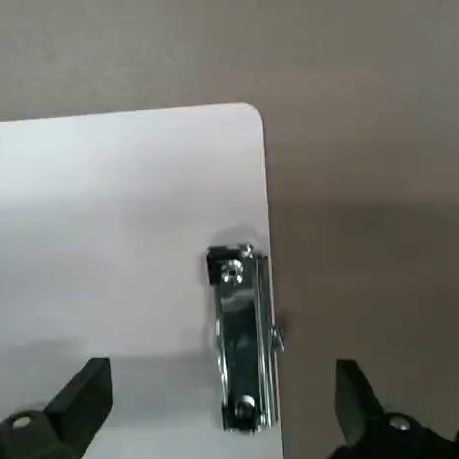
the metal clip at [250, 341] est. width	3.1 cm
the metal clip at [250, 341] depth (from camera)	18.1 cm
